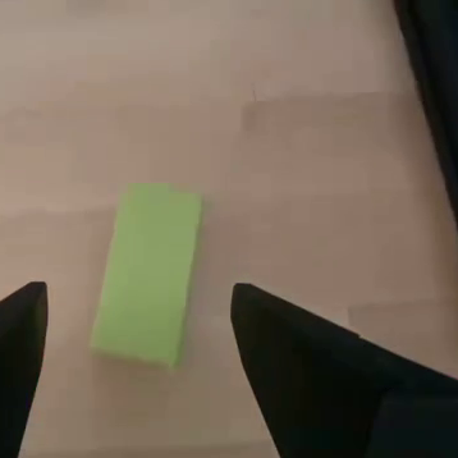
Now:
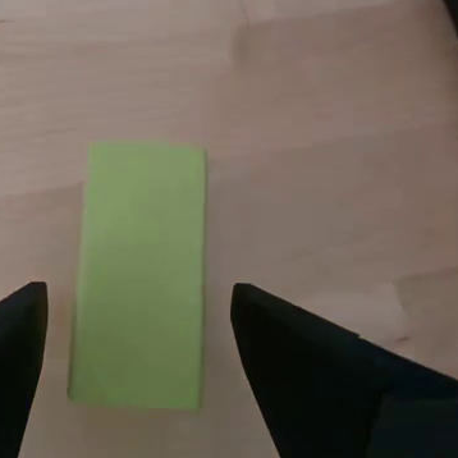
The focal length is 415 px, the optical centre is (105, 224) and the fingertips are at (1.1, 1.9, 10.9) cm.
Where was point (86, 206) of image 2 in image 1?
[116, 225]
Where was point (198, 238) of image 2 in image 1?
[186, 256]
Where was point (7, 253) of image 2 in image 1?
[58, 253]
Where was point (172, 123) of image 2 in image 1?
[188, 173]
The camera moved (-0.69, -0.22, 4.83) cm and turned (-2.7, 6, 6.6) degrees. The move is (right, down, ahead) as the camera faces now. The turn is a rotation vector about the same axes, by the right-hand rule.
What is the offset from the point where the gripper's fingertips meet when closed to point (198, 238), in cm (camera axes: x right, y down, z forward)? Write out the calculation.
Match in image 1: (186, 256)
Lens distortion: small
With the camera's turn undone = (186, 256) rotated by (2.7, -6, -6.6) degrees = (144, 229)
Shift in x = 144 - 198 = -54 px
Pixels from centre = 144 - 105 = 39 px
Depth = (focal length · move right - pixels from centre · move ahead) / shift = (415 · (-0.69) - 39 · 4.83) / (-54) = (-286.35 - 188.37) / (-54) = -474.72 / (-54) = 8.8 cm
Right of the camera = (x - centre x) · depth / focal length = (198 - 105) · 8.8 / 415 = 2.0 cm
Down from the camera = (y - centre y) · depth / focal length = (238 - 224) · 8.8 / 415 = 0.3 cm
Offset = (right, down, depth) - fingertips = (2.0, 0.3, 8.8) - (1.1, 1.9, 10.9) = (0.9, -1.6, -2.1) cm
Between the fingers? no
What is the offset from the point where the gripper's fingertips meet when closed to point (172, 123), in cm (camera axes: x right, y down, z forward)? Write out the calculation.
Match in image 1: (188, 173)
Lens distortion: small
With the camera's turn undone = (188, 173) rotated by (2.7, -6, -6.6) degrees = (137, 147)
Shift in x = 137 - 172 = -35 px
Pixels from centre = 137 - 105 = 32 px
Depth = (focal length · move right - pixels from centre · move ahead) / shift = (415 · (-0.69) - 32 · 4.83) / (-35) = (-286.35 - 154.56) / (-35) = -440.91 / (-35) = 12.6 cm
Right of the camera = (x - centre x) · depth / focal length = (172 - 105) · 12.6 / 415 = 2.0 cm
Down from the camera = (y - centre y) · depth / focal length = (123 - 224) · 12.6 / 415 = -3.1 cm
Offset = (right, down, depth) - fingertips = (2.0, -3.1, 12.6) - (1.1, 1.9, 10.9) = (0.9, -5.0, 1.7) cm
Between the fingers? no
